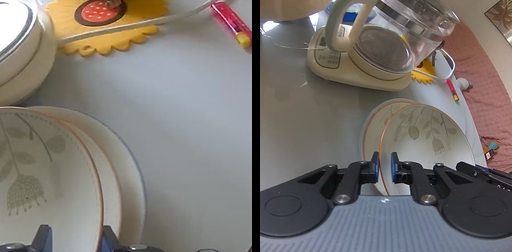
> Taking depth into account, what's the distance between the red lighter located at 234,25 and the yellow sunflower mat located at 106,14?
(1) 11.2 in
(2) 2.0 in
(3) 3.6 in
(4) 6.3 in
4
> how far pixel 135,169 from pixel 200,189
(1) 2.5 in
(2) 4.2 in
1
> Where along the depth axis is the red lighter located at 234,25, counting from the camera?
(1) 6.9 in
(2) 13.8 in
2
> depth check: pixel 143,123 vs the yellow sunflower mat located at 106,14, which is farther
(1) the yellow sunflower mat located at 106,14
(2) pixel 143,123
1
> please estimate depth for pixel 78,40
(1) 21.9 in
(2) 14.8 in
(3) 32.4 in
2
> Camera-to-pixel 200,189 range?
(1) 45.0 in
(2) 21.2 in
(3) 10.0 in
3
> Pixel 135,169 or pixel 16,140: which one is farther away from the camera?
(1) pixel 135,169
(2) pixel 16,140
1
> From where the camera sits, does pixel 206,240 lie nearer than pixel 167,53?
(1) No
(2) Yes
2
